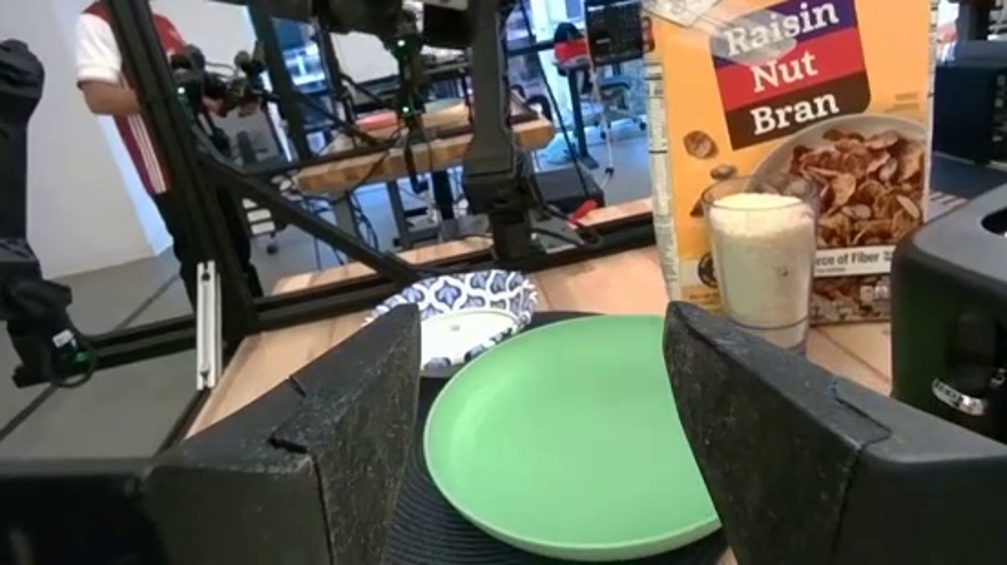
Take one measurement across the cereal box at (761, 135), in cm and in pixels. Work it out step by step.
Physical span: about 22.0 cm
Endpoints: (650, 139), (929, 131)
Span in pixels = sqrt((929 - 650)^2 + (139 - 131)^2) = 279 px
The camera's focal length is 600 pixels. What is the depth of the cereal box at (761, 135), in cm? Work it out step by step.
Depth = focal length * physical span / span in pixels = 600 * 22.0 / 279 = 47.3 cm
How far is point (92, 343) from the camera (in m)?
0.76
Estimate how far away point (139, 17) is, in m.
0.64
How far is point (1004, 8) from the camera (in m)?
3.22
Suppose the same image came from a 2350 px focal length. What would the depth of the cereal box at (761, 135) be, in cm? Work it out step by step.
Depth = focal length * physical span / span in pixels = 2350 * 22.0 / 279 = 185.3 cm
